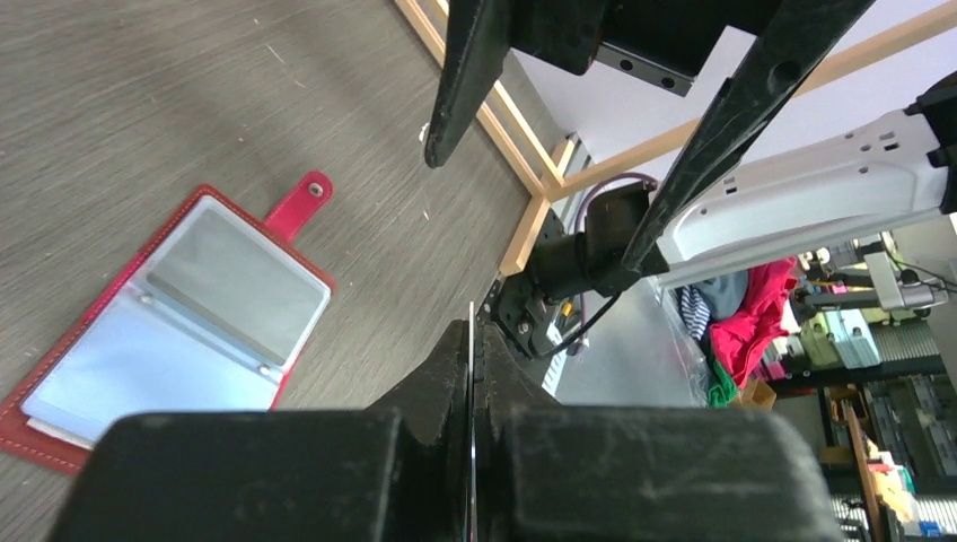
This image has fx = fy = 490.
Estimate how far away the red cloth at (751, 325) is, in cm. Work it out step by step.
Physical size ~ 21.9 cm
Edge pixels: (724, 366), (795, 263)
Size in pixels = sqrt((795 - 724)**2 + (366 - 263)**2) = 125 px
Depth = focal length * physical size / size in pixels = 490 * 21.9 / 125 = 85.8 cm
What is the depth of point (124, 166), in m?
0.259
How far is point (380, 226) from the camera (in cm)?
38.9
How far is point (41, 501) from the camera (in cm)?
20.1
